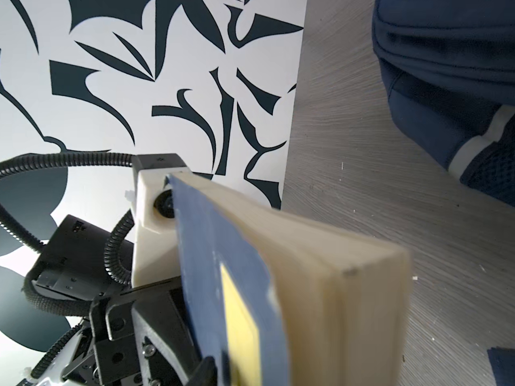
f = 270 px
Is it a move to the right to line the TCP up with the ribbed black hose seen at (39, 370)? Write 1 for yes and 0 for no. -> 0
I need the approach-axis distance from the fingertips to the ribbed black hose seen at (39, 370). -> 12.1 centimeters
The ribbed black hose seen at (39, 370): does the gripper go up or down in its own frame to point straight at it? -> down
